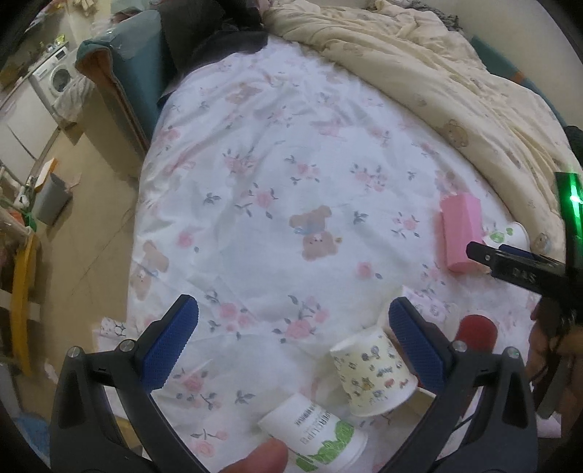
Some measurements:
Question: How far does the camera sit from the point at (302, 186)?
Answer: 279 millimeters

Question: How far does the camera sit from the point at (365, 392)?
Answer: 144 millimeters

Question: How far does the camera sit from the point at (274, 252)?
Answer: 243 millimeters

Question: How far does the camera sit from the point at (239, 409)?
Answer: 169 millimeters

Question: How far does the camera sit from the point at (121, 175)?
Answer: 703 millimeters

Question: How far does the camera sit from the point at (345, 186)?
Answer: 287 millimeters

